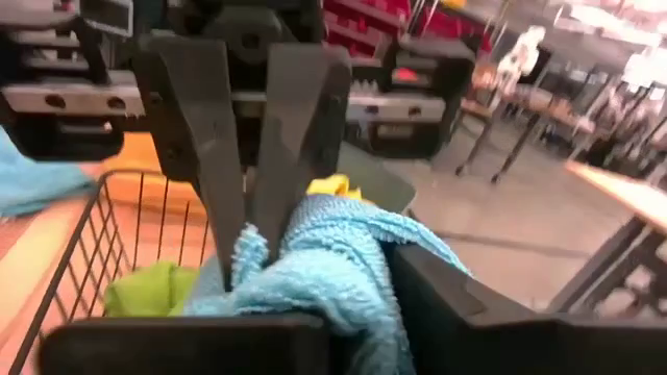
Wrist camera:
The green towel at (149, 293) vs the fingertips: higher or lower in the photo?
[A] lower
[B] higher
A
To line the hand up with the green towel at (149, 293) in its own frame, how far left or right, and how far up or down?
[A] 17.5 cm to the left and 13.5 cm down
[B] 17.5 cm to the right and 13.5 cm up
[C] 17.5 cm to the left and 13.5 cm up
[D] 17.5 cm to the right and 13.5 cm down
A
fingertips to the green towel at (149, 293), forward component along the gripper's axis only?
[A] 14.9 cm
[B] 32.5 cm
A
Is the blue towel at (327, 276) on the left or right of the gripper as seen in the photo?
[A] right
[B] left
B
